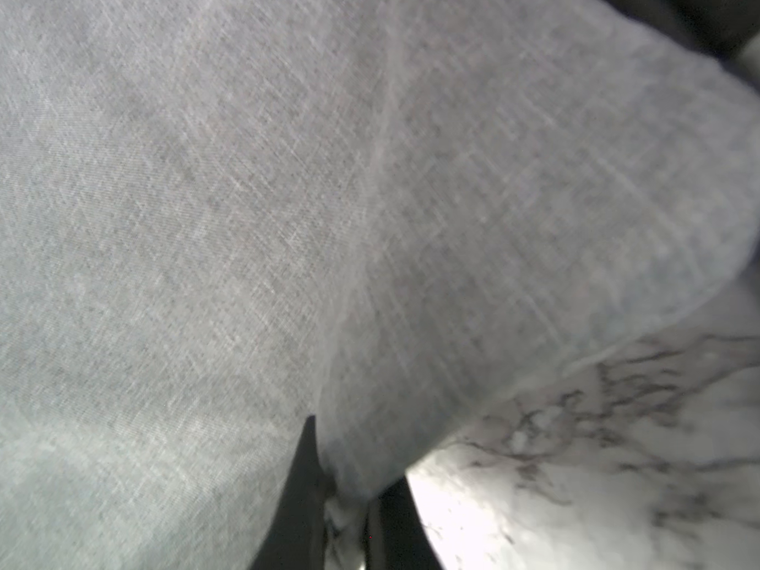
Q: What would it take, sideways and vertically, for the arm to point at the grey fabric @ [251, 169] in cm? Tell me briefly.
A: That's 2.9 centimeters left and 5.7 centimeters up.
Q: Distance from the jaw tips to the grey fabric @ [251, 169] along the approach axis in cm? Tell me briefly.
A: About 3.7 centimeters, forward only.
